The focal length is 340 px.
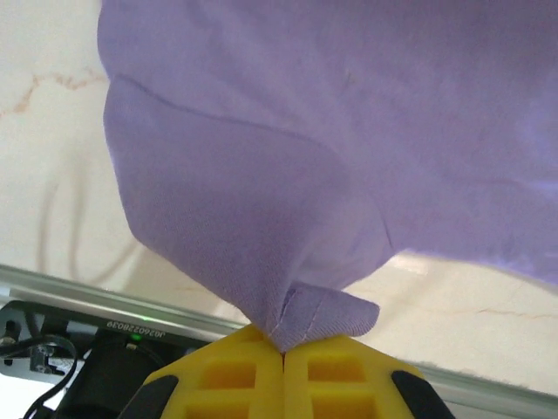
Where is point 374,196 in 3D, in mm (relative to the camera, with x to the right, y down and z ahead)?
(65, -8, 235)

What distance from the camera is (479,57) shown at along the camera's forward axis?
20.5 centimetres

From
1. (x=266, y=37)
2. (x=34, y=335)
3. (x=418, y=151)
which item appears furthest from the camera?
(x=34, y=335)

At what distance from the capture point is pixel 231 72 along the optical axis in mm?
204

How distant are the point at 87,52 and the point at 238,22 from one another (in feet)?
0.295

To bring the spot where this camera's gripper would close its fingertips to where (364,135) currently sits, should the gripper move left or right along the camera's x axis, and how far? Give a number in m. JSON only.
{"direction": "right", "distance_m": 0.053}

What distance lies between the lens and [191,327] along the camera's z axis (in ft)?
0.898

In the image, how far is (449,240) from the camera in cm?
25.1

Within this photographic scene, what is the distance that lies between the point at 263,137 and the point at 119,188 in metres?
0.102

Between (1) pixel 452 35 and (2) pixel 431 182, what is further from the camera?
(2) pixel 431 182

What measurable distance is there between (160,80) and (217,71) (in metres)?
0.034

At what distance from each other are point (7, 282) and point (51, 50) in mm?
172

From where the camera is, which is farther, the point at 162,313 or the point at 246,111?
the point at 162,313

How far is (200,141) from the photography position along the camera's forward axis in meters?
0.211

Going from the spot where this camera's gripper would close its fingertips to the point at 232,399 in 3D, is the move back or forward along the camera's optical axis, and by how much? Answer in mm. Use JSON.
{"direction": "back", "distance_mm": 35}

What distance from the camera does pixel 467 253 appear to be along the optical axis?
255mm

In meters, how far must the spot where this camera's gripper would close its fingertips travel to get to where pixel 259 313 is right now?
0.013

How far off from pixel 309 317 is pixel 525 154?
225mm

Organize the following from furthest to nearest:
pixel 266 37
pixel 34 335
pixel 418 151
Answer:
1. pixel 34 335
2. pixel 418 151
3. pixel 266 37

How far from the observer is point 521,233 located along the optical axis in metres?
0.251

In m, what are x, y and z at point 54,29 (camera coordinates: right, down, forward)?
(-0.128, -0.102, 0.193)

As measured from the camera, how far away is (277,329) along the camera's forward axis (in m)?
0.081

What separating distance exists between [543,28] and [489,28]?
0.106 feet

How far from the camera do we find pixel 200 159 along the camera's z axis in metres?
0.210

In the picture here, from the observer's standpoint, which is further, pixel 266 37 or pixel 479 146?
pixel 479 146

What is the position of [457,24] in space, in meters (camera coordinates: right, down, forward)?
(0.104, -0.107, 0.198)

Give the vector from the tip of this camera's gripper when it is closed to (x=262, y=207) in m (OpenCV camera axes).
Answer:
(-0.012, -0.036, 0.117)
